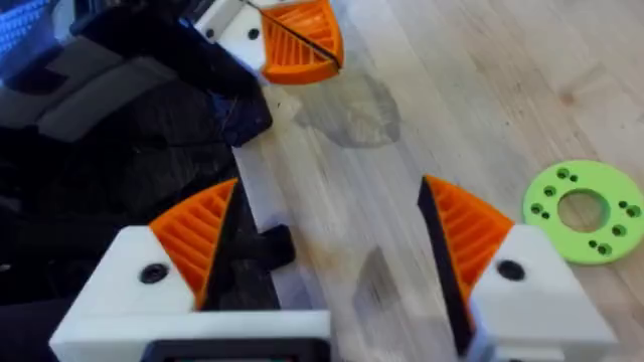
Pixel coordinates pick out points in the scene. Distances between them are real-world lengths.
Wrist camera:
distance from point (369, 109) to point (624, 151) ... 248 millimeters
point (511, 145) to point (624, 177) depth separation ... 58 millimeters
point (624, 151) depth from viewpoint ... 329 millimeters
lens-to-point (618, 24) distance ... 353 millimeters
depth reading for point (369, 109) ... 439 millimeters
